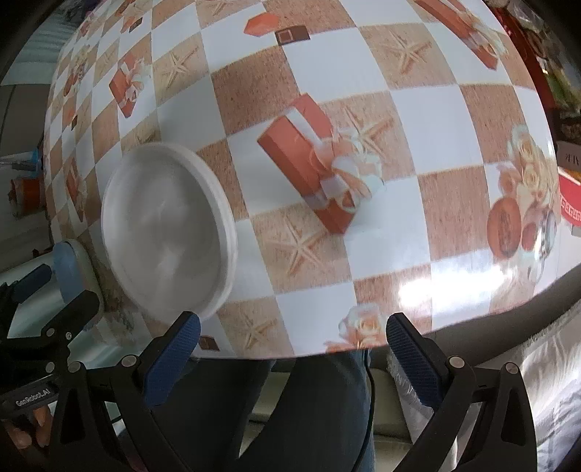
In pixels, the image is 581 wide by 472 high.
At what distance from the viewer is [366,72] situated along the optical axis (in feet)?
0.42

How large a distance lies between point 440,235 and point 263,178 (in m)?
0.14

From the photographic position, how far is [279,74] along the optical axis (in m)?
0.14

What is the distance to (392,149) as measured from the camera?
0.451 feet

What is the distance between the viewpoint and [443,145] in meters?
0.13

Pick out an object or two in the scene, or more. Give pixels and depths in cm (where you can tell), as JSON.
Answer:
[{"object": "blue bowl", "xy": [67, 260]}, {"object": "white bowl", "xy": [166, 233], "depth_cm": 18.3}]

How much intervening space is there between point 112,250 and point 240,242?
117 millimetres

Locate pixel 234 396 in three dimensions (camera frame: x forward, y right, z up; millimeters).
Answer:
(281, -89, -250)

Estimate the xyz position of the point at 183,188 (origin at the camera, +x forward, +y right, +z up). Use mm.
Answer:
(171, -89, 40)

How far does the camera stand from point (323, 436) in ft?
0.57

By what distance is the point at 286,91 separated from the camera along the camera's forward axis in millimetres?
143

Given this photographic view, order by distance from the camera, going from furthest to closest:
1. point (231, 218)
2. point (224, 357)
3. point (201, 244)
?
point (224, 357) > point (201, 244) > point (231, 218)

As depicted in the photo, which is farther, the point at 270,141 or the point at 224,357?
the point at 224,357

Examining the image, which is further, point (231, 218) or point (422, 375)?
point (231, 218)

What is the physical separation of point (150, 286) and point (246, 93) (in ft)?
0.59

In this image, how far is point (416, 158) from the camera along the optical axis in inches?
5.31

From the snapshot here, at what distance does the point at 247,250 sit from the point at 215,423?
10.36 inches

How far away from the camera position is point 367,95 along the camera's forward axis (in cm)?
13.2
